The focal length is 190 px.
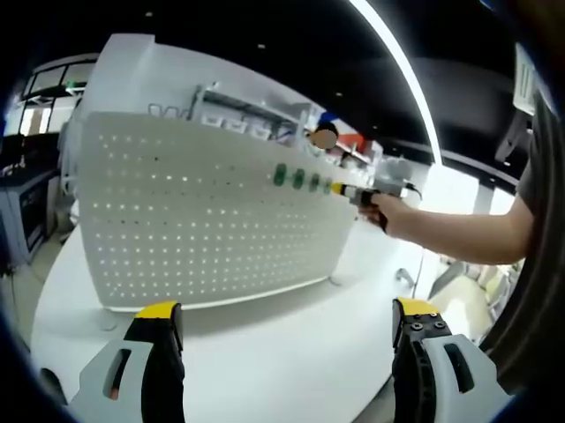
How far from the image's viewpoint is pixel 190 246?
30.6cm

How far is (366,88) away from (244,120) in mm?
2089

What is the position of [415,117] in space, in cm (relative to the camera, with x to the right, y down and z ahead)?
(256.6, -193.0, 265.4)

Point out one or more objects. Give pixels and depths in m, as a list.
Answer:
- white table (265,352): 0.296 m

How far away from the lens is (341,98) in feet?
9.601

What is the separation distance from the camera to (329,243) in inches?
22.42

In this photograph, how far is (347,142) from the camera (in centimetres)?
407.0

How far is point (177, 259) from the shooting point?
297 mm

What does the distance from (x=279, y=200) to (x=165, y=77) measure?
2.767 metres

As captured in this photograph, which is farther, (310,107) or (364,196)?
(310,107)

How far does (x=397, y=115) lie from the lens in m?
2.876

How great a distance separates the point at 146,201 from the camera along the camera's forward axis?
9.19 inches

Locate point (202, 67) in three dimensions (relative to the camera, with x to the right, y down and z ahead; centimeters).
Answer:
(-119.1, -214.3, 187.8)

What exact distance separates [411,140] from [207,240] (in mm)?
5107

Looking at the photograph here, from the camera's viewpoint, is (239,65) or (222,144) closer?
(222,144)

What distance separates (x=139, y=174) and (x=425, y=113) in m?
3.427

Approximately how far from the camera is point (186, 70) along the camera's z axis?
69.87 inches

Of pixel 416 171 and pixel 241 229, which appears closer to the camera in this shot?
pixel 241 229
